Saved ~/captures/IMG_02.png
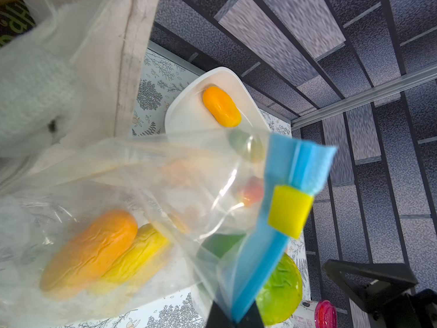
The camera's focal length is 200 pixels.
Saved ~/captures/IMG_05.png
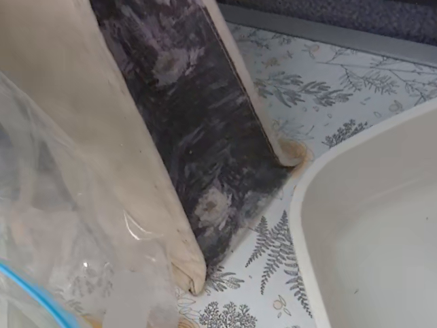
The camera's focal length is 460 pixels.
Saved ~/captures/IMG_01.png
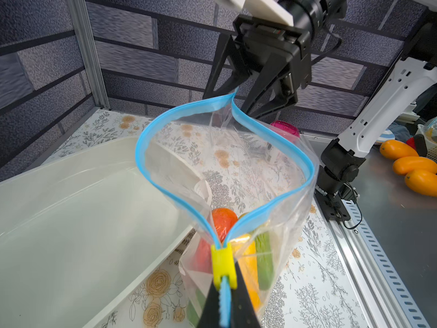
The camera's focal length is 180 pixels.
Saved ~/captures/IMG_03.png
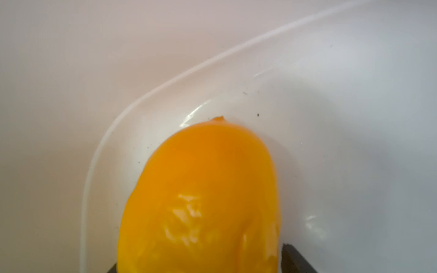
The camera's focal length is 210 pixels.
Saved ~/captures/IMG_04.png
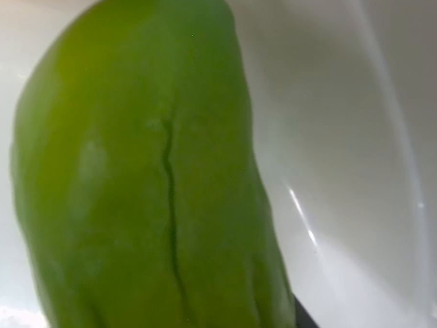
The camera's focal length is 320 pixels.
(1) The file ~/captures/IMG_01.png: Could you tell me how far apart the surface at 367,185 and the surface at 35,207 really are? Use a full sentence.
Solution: The distance separating the surface at 367,185 and the surface at 35,207 is roughly 864 mm.
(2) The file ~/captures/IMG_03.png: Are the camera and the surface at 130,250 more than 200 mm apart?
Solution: No
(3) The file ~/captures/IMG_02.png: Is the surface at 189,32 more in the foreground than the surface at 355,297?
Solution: No
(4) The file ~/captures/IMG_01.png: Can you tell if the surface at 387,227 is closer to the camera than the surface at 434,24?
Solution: No
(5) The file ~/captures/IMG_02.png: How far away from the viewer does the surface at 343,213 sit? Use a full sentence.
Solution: The surface at 343,213 appears at a camera distance of 695 mm.
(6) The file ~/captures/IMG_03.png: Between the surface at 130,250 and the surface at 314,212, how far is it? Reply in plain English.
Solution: Straight-line distance, the surface at 314,212 to the surface at 130,250: 84 mm.
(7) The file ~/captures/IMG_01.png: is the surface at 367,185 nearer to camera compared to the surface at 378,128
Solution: No
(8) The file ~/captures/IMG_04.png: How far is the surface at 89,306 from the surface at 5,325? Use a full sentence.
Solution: distance from the surface at 89,306 to the surface at 5,325 is roughly 61 mm
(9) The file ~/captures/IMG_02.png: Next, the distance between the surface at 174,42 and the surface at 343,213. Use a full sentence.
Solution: The distance separating the surface at 174,42 and the surface at 343,213 is roughly 745 mm.
